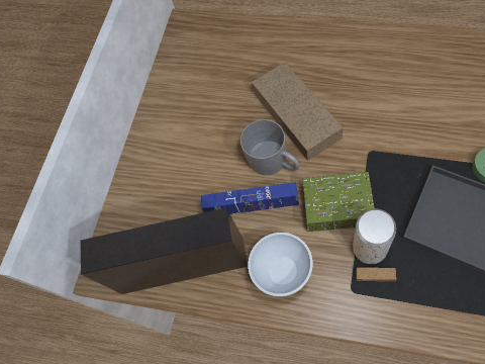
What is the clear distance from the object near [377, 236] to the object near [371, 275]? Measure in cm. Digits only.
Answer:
0.9
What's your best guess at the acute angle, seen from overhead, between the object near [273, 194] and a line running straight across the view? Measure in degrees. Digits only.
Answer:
4
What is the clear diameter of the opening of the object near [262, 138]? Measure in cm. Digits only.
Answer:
8.4
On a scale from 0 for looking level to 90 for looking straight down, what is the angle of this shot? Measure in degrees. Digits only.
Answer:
63
